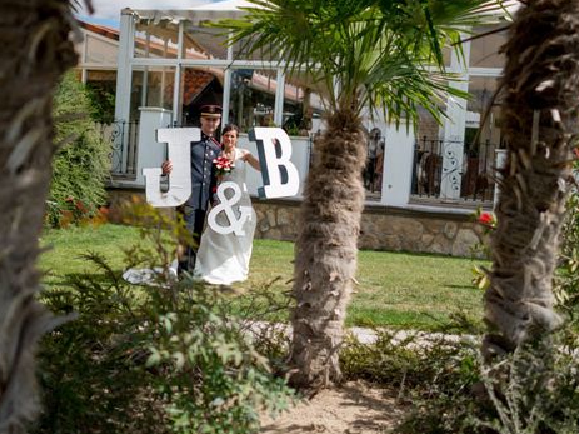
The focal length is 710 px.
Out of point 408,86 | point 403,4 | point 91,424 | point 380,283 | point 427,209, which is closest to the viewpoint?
point 91,424

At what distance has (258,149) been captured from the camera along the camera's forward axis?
6.56m

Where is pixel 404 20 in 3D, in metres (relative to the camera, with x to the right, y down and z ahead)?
(0.70, -1.20, 4.27)

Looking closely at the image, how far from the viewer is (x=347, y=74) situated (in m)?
4.69

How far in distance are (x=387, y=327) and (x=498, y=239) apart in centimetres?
322

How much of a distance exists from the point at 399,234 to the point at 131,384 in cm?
1028

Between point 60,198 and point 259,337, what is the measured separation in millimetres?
8204

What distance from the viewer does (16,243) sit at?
181 cm

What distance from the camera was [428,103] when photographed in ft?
17.5

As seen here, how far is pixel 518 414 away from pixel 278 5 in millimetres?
2888

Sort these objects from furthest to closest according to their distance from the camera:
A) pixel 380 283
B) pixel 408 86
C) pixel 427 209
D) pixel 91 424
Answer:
pixel 427 209 > pixel 380 283 > pixel 408 86 > pixel 91 424

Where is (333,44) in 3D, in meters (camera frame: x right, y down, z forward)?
(0.29, -1.14, 4.62)

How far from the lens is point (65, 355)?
327 centimetres

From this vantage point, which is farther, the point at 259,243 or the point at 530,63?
the point at 259,243

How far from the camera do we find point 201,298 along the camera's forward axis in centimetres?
309

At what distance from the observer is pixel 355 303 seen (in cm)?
778

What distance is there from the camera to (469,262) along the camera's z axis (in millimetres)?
11895

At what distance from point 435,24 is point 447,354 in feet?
7.06

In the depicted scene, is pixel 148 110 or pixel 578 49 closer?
pixel 578 49

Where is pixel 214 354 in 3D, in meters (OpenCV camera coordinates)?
(-0.30, 0.56, 2.89)

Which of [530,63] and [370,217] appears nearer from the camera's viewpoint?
[530,63]

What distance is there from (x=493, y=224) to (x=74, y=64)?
118 inches

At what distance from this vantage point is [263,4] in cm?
460
